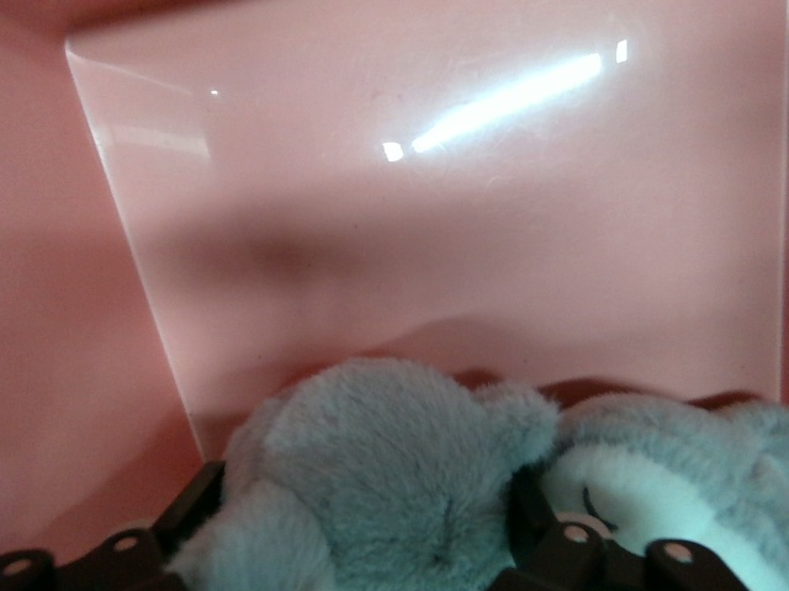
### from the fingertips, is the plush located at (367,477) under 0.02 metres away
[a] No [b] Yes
a

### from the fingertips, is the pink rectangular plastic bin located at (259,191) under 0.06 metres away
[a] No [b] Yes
a

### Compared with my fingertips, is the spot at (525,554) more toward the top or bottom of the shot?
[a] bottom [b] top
a

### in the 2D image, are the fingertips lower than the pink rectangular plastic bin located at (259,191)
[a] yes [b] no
a

